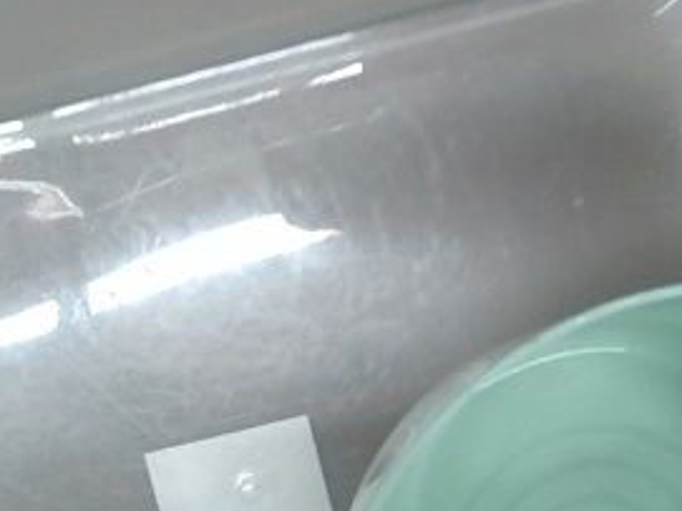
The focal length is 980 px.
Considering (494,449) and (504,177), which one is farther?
(504,177)

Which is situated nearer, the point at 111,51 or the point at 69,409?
the point at 111,51

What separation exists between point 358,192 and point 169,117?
0.172ft

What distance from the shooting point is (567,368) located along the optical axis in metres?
0.189

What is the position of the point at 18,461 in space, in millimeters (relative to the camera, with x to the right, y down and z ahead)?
(-86, 56, 263)

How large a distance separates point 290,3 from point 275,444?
0.112 m

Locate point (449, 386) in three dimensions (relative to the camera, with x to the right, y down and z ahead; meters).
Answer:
(0.020, 0.024, 0.176)

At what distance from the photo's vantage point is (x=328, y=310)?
0.255 meters

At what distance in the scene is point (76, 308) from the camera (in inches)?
10.25

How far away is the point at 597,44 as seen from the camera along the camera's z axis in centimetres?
24.6

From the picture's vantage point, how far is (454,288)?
0.252 m

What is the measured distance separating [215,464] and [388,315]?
0.200ft

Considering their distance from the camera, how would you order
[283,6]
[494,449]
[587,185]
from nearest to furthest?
[494,449] → [283,6] → [587,185]

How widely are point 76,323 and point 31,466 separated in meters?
0.041

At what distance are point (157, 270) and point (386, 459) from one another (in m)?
0.105

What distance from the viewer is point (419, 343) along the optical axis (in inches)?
9.97

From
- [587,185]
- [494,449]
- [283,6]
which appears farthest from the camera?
[587,185]

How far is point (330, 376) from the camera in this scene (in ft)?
0.838

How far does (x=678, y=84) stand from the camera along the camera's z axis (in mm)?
245

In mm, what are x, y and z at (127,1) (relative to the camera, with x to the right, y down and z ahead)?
(-41, -49, 193)

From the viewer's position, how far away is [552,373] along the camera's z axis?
18.9 centimetres

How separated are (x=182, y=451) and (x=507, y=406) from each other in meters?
0.106
